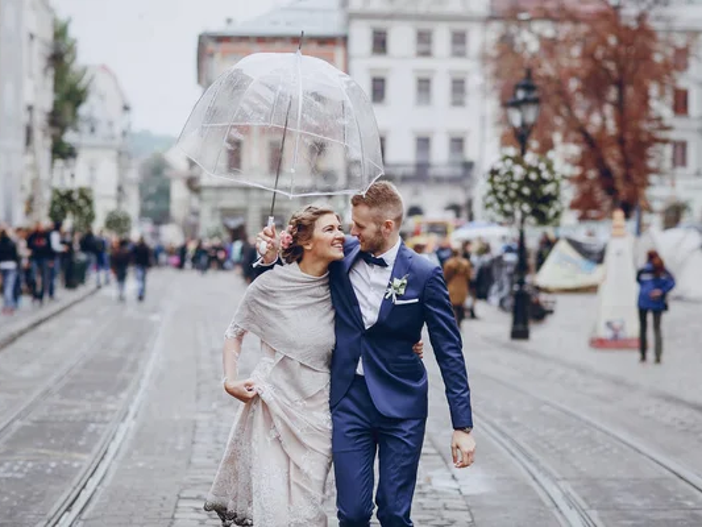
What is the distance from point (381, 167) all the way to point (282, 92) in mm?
530

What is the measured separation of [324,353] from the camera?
523cm

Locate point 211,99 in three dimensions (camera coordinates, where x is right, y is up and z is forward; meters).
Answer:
(-0.61, 0.72, 5.81)

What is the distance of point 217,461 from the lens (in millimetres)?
9121

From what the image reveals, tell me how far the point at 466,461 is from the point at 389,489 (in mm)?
331

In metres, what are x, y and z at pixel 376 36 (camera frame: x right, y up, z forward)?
(1.44, 13.05, 76.34)

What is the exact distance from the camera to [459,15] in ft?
249

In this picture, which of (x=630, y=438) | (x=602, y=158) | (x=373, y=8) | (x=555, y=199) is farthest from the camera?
(x=373, y=8)

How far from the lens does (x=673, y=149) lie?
71.9m

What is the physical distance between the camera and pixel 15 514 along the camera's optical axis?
7.41 m

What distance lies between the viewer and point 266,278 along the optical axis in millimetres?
5332

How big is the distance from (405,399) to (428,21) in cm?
7258

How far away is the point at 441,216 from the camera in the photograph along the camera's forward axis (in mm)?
60717

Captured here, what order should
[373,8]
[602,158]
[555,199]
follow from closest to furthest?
[555,199] < [602,158] < [373,8]

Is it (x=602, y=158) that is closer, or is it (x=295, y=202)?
(x=602, y=158)

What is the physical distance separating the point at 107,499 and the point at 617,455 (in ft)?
12.8

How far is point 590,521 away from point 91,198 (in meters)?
39.4

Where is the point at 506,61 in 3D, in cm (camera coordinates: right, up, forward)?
(517, 673, 4432)

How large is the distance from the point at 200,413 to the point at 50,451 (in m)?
2.21

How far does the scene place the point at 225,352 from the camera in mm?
5482

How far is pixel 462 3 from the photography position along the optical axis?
75967 mm

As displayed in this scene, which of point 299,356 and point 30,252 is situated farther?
point 30,252

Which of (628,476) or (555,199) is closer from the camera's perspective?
(628,476)
